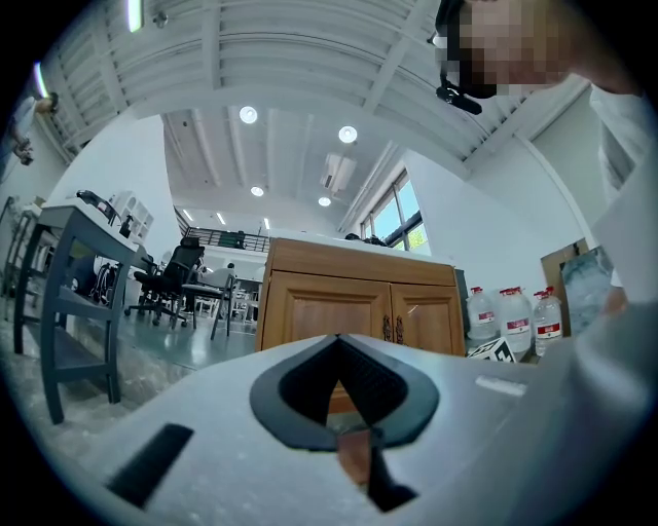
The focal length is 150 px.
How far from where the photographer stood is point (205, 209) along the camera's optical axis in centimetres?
595.7

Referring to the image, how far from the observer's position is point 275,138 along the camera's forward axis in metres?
4.558

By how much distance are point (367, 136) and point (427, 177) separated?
2.620 meters

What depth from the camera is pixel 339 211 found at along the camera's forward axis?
7650 millimetres

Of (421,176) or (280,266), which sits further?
(421,176)

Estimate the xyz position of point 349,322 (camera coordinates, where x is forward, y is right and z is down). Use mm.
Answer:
(312, 34, 129)

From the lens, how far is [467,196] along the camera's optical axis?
6.595ft

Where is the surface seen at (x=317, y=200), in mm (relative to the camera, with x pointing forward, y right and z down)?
(7341, -783, -2976)

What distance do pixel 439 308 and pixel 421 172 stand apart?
155.88 inches

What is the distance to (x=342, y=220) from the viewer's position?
7.148 meters

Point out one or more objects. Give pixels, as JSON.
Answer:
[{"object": "bottles", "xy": [513, 313]}]

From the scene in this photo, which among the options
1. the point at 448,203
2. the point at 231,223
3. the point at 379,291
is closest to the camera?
the point at 379,291

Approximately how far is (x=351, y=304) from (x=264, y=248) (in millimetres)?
7187

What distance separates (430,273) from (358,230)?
6.759 metres

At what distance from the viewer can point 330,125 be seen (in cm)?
404.7

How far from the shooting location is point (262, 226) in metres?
7.146

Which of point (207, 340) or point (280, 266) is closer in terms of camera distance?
point (280, 266)

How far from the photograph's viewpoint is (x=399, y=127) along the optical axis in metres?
1.533
